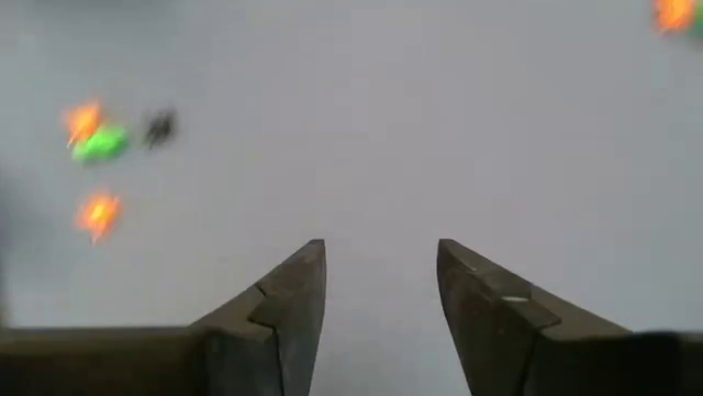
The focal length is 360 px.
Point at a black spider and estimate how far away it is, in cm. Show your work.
Position in the image: (162, 124)
Endpoints: (146, 142), (175, 113)
Size in pixels = √((175 - 146)² + (142 - 113)²) = 41 px
True size ≈ 3.2 cm
Depth = focal length · true size / size in pixels = 360 · 3.2 / 41 = 28.1 cm
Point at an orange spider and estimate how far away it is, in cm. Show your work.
Position in the image: (99, 213)
Endpoints: (85, 228), (116, 197)
Size in pixels = √((116 - 85)² + (228 - 197)²) = 44 px
True size ≈ 3.2 cm
Depth = focal length · true size / size in pixels = 360 · 3.2 / 44 = 26.2 cm
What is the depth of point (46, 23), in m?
0.31
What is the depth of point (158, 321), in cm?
25.2
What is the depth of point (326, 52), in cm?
29.5
